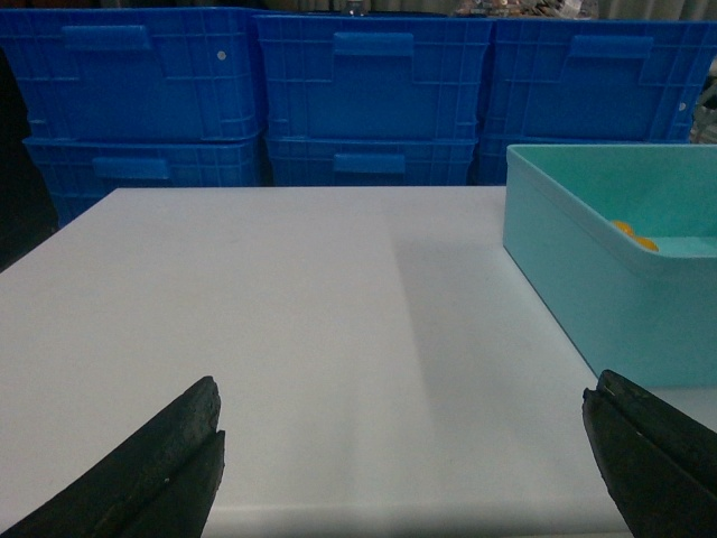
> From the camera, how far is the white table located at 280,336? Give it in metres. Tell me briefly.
Roughly 0.341 meters from the viewpoint.
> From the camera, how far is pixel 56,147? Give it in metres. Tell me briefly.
Roughly 0.612 meters from the viewpoint.
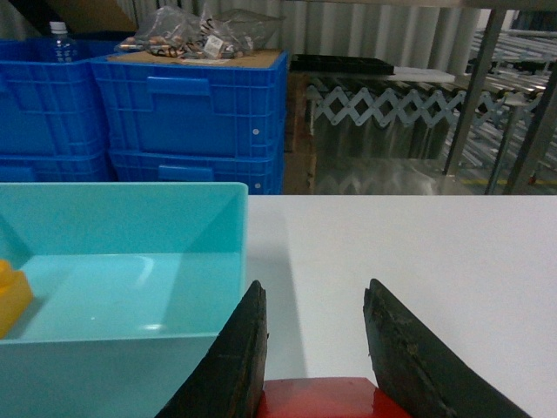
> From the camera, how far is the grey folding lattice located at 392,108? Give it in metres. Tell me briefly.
Roughly 1.522 meters from the viewpoint.
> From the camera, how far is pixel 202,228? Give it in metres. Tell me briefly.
Roughly 0.437 meters from the viewpoint.
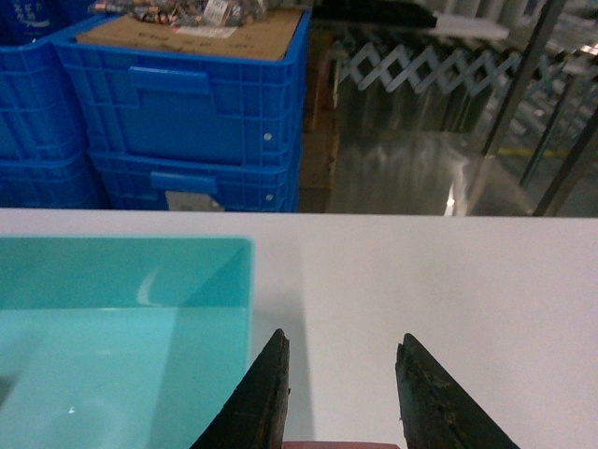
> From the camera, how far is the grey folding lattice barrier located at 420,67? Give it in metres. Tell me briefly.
Roughly 1.365 meters from the viewpoint.
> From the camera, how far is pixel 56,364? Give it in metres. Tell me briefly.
Roughly 0.364 meters from the viewpoint.
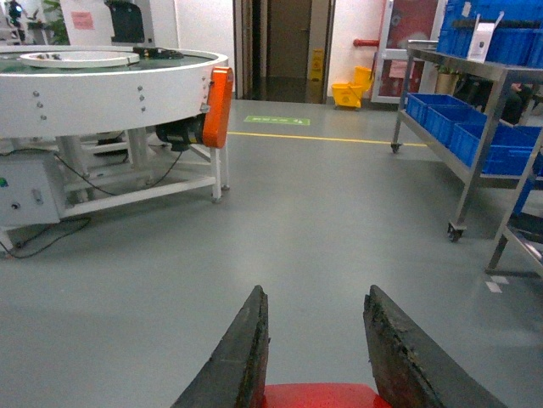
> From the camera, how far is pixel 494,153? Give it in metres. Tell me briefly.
Roughly 1.676 meters from the viewpoint.
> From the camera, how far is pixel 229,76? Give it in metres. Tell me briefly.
Roughly 1.865 meters from the viewpoint.
